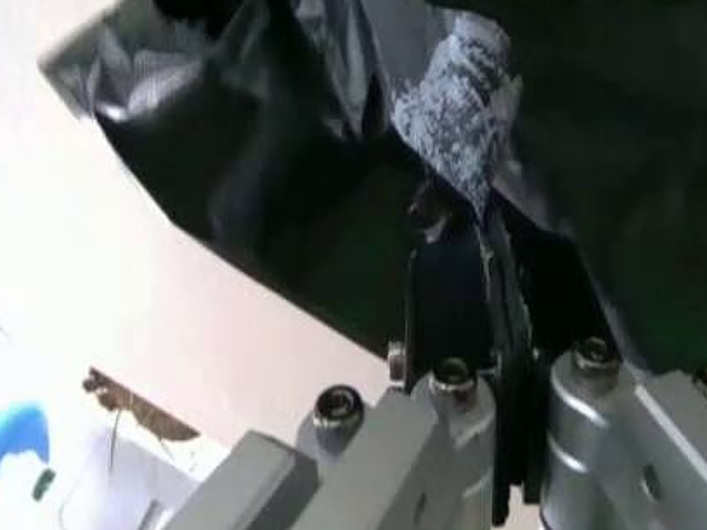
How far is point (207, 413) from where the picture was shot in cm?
62.1

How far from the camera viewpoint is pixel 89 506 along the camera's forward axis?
1.210 metres

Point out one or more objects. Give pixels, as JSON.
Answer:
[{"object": "glossy black garbage bag", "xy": [702, 9]}]

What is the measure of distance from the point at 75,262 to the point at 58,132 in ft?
0.425

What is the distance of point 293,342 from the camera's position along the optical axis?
48.2 cm

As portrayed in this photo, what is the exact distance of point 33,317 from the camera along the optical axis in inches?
25.43

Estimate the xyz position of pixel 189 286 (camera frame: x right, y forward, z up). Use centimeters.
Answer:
(-13.5, 49.6, -1.3)

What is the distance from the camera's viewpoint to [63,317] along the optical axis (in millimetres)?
623

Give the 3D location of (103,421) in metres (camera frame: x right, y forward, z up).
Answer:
(-0.525, 1.285, -0.247)

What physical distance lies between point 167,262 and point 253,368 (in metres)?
0.106

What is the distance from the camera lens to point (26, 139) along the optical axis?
46.1cm

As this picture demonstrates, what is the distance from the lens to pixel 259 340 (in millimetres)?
503

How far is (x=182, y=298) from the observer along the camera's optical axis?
1.674ft
